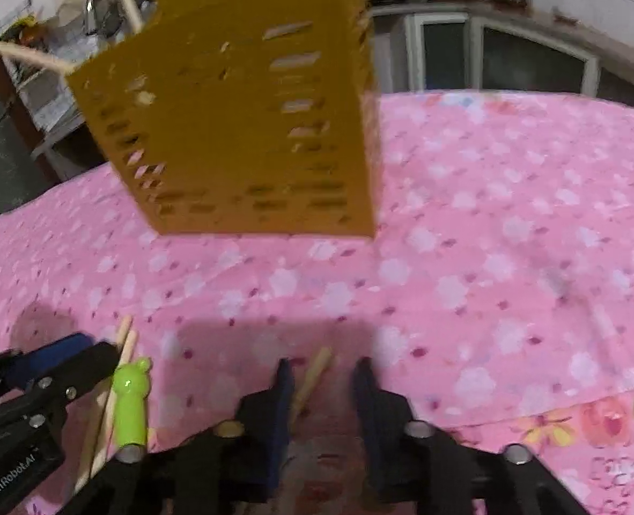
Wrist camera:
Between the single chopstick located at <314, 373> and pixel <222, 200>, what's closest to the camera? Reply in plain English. That's the single chopstick located at <314, 373>.
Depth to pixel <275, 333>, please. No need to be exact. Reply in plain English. Roughly 141 millimeters from the viewpoint.
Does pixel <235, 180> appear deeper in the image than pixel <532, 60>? No
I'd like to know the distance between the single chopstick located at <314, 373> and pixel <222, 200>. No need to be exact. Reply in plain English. They're about 103 millimeters apart.
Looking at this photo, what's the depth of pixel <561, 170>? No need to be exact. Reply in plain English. Roughly 181 millimeters from the viewpoint.
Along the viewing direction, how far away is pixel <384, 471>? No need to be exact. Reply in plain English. Pixel <384, 471> sits about 63 millimeters away.
